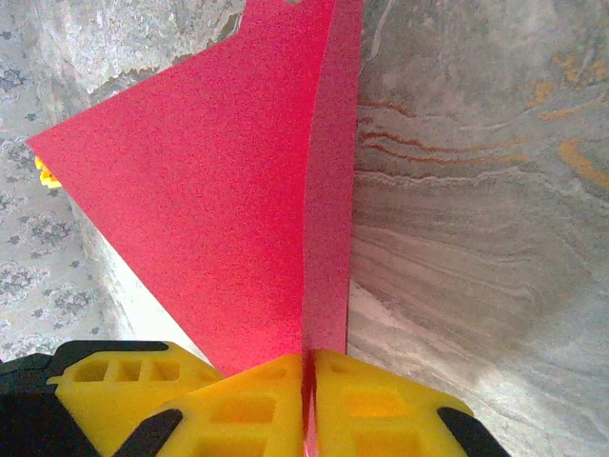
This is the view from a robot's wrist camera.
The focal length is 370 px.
From the lens, the paper plane at (x=229, y=189) is about 5in away.
The camera sees point (x=374, y=296) at a depth of 5in.
Of point (x=352, y=376) and point (x=77, y=240), the more remote from the camera is point (x=77, y=240).
Of point (x=70, y=429) and point (x=475, y=221), nearest the camera position is point (x=475, y=221).
Point (x=281, y=264) lies at roughly 5in from the camera.
